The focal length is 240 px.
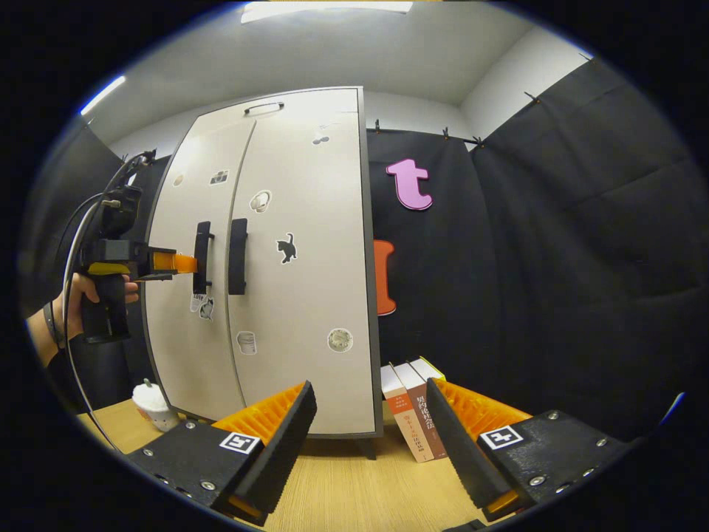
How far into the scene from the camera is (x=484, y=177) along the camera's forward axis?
91.2 cm

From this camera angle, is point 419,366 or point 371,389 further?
point 419,366

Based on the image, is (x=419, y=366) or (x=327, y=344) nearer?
(x=327, y=344)

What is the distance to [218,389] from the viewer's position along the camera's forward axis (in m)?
0.35

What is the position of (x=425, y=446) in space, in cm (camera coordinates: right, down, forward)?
(13.9, 41.8, 32.7)

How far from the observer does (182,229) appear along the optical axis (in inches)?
15.36

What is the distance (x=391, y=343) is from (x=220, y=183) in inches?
30.37

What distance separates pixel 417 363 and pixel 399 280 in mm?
404

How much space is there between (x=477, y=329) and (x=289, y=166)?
85.0cm

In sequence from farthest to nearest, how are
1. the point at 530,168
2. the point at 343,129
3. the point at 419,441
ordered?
1. the point at 530,168
2. the point at 343,129
3. the point at 419,441

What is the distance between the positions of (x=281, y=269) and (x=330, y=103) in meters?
0.48

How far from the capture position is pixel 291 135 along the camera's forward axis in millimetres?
433

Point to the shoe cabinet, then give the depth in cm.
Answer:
(291, 185), 40.8 cm

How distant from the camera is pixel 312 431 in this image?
0.34 metres

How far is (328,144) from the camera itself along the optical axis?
43.0 cm

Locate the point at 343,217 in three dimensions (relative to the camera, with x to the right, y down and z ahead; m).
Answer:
(-0.019, -0.096, 0.403)

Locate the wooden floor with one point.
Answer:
(349, 496)

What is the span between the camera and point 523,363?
62.2 cm

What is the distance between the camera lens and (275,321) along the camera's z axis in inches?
14.67
